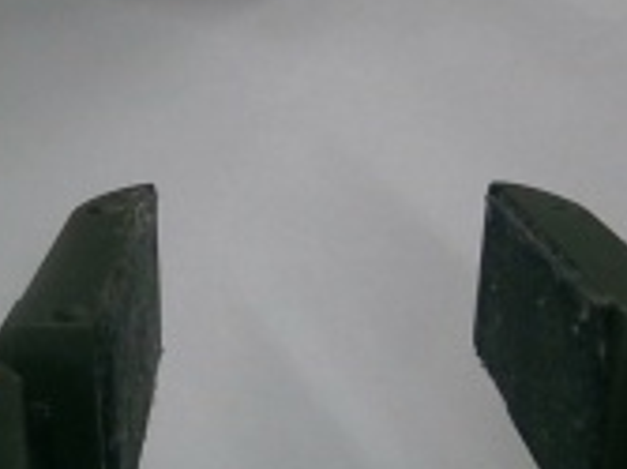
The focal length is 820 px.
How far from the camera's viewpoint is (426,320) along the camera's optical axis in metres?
0.190

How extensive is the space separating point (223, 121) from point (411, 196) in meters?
0.058

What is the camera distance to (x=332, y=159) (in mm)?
216

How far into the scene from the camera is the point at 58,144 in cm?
23.1

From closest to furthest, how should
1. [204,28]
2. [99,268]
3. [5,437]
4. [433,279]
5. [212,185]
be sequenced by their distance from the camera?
1. [5,437]
2. [99,268]
3. [433,279]
4. [212,185]
5. [204,28]

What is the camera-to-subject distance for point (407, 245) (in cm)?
20.1

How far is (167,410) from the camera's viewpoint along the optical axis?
0.187 meters

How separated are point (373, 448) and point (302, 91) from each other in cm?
10.2

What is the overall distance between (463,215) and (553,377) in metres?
0.121

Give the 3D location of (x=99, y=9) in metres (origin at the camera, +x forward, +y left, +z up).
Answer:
(0.256, 0.069, 0.073)

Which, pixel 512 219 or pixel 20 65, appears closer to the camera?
pixel 512 219

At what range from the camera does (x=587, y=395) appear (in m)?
0.077

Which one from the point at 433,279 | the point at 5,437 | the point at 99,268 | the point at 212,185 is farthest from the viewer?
the point at 212,185

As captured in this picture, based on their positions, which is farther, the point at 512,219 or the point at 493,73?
the point at 493,73

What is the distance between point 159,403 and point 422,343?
0.203 ft

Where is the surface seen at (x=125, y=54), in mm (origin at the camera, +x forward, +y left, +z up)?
(245, 58, 55)

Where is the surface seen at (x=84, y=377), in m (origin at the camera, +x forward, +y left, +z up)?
(0.072, 0.021, -0.013)

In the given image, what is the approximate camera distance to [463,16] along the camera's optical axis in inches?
9.25

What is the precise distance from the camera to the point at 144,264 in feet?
0.320

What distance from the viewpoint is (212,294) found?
0.659 feet

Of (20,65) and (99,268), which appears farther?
(20,65)

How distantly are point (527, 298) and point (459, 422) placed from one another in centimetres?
9.5

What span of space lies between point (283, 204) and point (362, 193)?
0.020 meters
